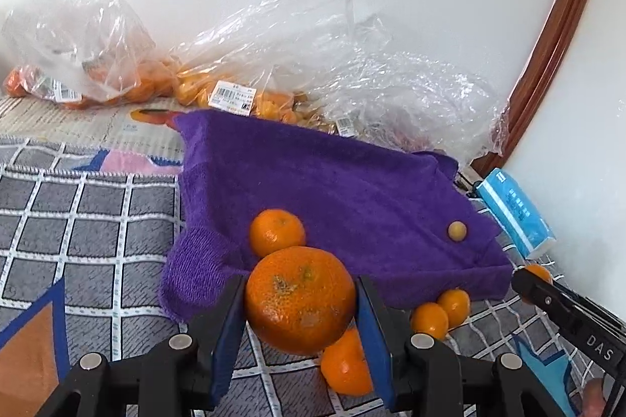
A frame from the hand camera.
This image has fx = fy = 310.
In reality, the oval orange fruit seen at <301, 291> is 3.8 cm wide.
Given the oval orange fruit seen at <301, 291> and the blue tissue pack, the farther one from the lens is the blue tissue pack.
